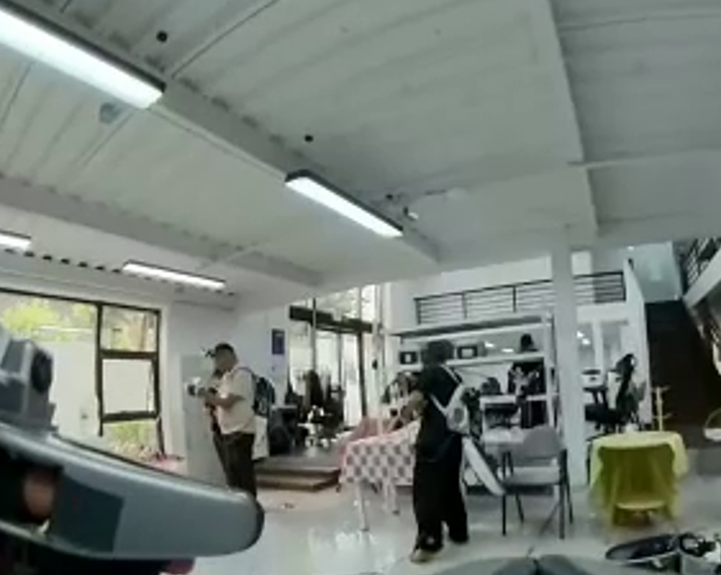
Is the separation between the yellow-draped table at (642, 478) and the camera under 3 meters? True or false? true
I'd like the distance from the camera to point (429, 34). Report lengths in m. In camera coordinates, point (429, 34) has a depth of 1.90 meters.
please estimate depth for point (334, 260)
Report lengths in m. The depth of point (334, 260) is 5.27 meters.
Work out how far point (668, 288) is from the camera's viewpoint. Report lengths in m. Seen from the camera, point (668, 288) lies at a depth of 4.85 meters.
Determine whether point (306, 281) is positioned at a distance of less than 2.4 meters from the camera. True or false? false
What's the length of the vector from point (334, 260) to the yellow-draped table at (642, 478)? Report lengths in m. Straight-line distance, point (334, 260) to the yellow-draped table at (642, 478): 4.31 meters.
